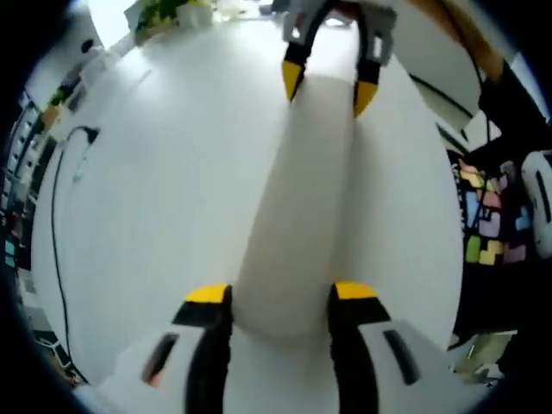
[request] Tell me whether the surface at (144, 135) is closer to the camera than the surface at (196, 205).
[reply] no
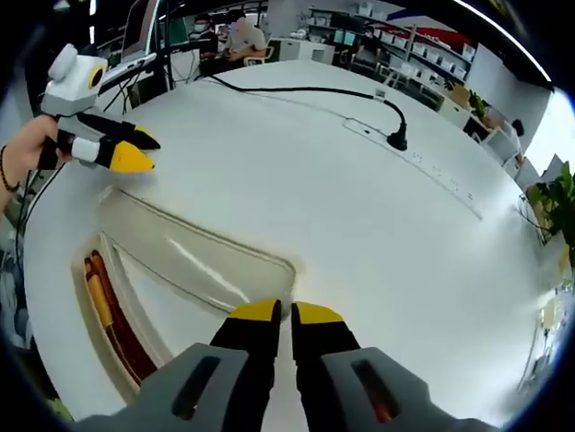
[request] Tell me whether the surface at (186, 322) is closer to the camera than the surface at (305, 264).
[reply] yes
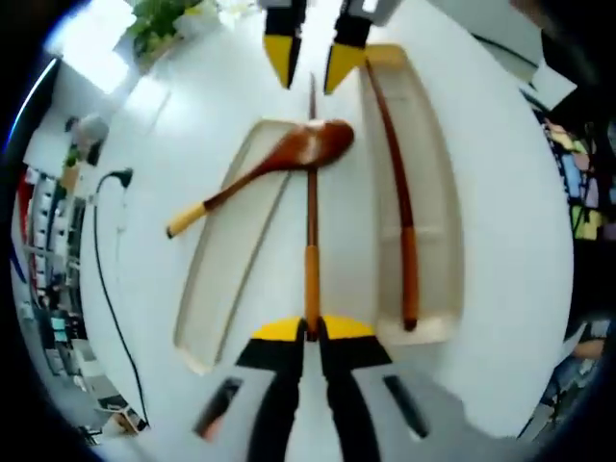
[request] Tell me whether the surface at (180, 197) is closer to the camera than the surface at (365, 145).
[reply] no
